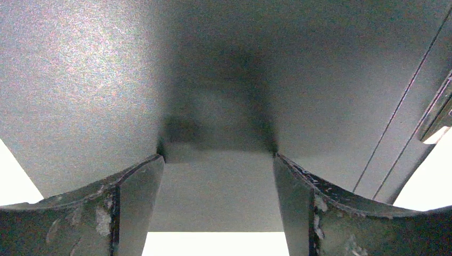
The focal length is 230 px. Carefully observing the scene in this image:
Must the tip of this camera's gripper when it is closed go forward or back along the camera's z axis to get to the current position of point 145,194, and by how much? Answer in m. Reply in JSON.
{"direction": "back", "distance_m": 0.030}

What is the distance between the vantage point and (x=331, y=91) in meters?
0.119

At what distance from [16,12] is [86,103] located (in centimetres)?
4.5

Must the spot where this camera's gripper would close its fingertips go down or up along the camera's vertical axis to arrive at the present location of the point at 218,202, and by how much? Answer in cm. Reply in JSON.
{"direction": "down", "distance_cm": 3.8}

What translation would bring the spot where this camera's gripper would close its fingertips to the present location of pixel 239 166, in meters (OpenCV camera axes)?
(0.016, 0.007, 0.003)

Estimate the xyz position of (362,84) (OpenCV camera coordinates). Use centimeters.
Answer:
(7.0, -2.3, 11.7)

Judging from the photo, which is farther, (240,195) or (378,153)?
(240,195)

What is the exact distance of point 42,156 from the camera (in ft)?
0.475

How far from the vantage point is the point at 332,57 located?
108 millimetres

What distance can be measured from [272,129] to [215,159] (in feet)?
0.134

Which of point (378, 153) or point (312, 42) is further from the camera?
point (378, 153)

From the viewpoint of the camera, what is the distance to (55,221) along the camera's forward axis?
0.186 ft

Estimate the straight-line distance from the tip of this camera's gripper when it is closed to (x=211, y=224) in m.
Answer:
0.077

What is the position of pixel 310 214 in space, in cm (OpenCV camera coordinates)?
(3.1, 3.1, 8.3)

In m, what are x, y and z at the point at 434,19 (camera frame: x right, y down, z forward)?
(0.090, -0.047, 0.098)

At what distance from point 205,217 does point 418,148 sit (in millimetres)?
156

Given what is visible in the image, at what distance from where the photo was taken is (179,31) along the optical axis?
0.100m

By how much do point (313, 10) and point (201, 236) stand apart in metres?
0.192

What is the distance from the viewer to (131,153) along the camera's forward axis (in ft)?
0.472

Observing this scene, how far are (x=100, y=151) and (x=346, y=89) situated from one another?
0.481 feet

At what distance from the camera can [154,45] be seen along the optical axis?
10.4 cm

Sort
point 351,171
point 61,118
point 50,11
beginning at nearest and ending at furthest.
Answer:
point 50,11 → point 61,118 → point 351,171

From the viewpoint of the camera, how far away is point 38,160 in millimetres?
147

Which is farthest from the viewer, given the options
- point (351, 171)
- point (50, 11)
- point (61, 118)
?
point (351, 171)

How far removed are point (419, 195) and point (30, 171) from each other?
0.279 meters

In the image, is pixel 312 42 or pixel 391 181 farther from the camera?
pixel 391 181

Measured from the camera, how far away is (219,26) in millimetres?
99
